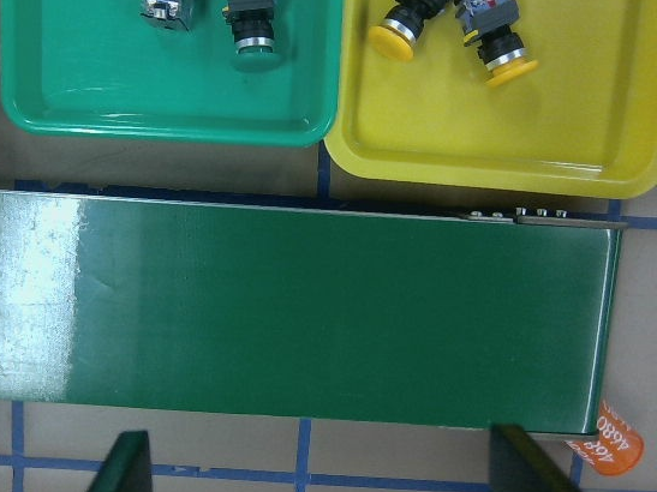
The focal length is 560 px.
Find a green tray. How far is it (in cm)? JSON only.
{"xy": [70, 96], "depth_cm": 43.2}
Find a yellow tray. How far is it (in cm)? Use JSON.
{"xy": [561, 131], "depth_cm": 43.9}
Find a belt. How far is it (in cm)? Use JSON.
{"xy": [248, 312], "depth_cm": 38.9}
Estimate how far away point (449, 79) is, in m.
0.43
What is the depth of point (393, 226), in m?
0.38
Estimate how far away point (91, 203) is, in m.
0.38
